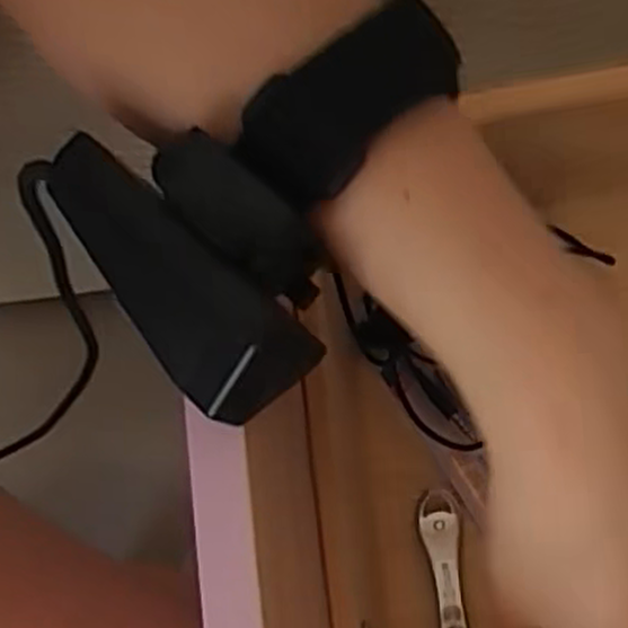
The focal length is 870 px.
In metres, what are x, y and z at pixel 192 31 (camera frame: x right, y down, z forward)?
(-0.026, -0.062, 0.211)

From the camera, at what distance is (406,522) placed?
34.2cm

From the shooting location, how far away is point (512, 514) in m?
0.212

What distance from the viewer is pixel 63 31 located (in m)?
0.220

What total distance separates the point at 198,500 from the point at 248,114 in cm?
8.9

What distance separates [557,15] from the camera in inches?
14.80

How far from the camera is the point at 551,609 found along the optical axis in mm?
222

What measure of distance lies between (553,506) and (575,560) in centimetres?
1.7

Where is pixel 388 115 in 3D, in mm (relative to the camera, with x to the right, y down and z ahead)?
(18, -44, 207)

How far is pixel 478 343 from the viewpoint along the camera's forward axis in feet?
0.684

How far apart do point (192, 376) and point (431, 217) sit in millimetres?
66

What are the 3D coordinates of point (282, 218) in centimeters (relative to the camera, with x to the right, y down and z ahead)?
(-0.6, -2.0, 19.7)

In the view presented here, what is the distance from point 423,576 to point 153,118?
0.669 feet

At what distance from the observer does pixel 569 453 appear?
202 millimetres

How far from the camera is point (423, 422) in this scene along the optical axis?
0.348 m

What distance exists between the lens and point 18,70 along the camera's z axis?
16.57 inches
